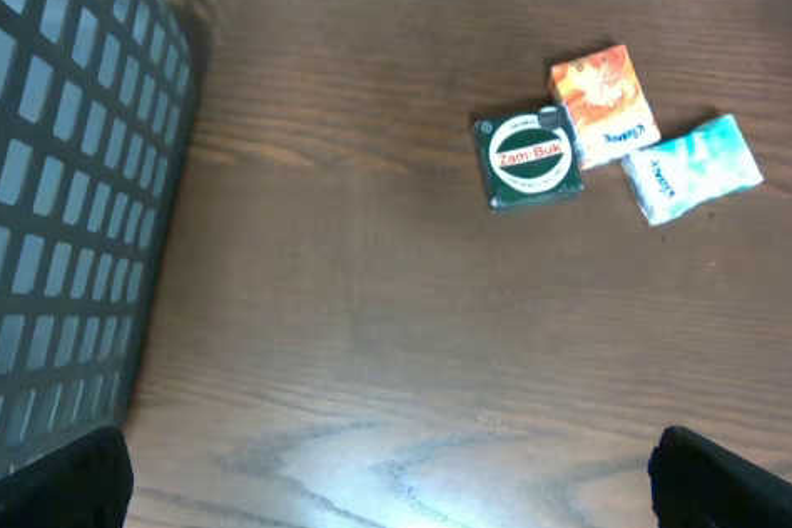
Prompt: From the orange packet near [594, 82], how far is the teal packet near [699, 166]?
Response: about 89mm

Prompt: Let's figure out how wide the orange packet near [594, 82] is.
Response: about 50mm

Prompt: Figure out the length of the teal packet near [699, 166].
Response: about 77mm

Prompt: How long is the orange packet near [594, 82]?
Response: about 74mm

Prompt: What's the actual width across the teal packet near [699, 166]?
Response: about 44mm

